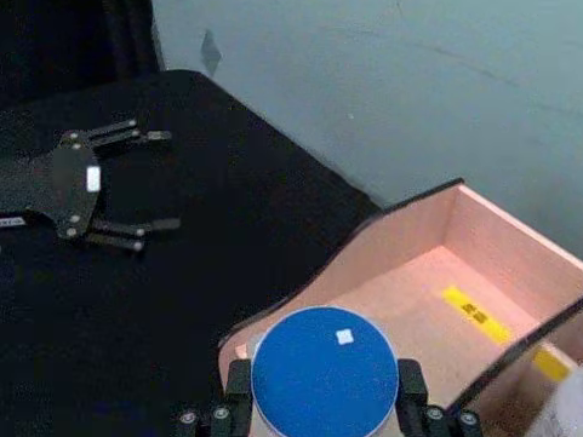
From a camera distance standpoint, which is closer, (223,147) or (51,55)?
(223,147)

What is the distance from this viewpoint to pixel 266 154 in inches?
23.90

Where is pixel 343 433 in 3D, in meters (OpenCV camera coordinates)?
(0.016, 0.064, 0.140)

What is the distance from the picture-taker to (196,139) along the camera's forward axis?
63.5cm

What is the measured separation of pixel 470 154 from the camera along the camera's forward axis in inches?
15.92

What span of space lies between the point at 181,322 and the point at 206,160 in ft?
0.834

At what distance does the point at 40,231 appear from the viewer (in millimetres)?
495

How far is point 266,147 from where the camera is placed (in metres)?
0.620

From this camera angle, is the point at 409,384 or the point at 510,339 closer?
the point at 409,384

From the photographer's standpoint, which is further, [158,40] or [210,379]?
[158,40]

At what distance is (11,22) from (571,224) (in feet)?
2.762

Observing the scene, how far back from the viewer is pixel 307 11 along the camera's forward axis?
0.514 meters

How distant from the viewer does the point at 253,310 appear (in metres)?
0.411

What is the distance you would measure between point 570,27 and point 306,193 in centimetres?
30.6

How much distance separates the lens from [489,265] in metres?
0.317

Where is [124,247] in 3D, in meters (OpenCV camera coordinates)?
(-0.109, 0.019, 0.312)

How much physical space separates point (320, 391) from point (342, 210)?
37.9 centimetres
